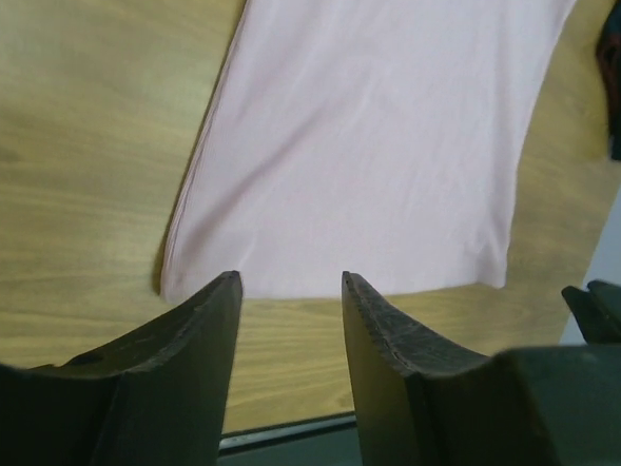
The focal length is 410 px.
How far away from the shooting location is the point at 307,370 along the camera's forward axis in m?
0.357

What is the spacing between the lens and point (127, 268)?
24.2 cm

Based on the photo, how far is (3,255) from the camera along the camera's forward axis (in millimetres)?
204

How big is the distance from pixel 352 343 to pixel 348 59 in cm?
23.2

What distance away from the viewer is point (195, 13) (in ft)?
0.741

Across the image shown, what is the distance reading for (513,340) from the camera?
601 millimetres

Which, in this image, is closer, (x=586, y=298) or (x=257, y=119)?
(x=257, y=119)

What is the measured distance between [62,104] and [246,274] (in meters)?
0.152

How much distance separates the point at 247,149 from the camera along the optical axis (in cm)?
26.7

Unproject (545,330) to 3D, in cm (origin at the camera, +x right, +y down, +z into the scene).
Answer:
(38.1, 15.8, 66.5)

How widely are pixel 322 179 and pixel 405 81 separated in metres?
0.109

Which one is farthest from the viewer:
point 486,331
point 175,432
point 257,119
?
point 486,331

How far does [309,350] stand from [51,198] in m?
0.228

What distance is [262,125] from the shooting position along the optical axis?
26.8cm

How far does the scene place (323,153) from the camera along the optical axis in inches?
11.93

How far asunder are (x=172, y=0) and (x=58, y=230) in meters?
0.136

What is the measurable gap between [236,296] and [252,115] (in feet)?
0.501

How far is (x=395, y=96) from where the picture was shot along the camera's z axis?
331 mm

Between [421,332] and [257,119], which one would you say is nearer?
[421,332]

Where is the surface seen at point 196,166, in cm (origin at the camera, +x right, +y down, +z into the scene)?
(-6.9, -4.1, 25.0)

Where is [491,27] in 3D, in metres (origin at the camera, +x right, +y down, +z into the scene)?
(0.166, -0.188, 0.377)

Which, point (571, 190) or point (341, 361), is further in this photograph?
point (571, 190)

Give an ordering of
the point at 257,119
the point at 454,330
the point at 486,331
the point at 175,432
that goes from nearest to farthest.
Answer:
the point at 175,432 < the point at 257,119 < the point at 454,330 < the point at 486,331
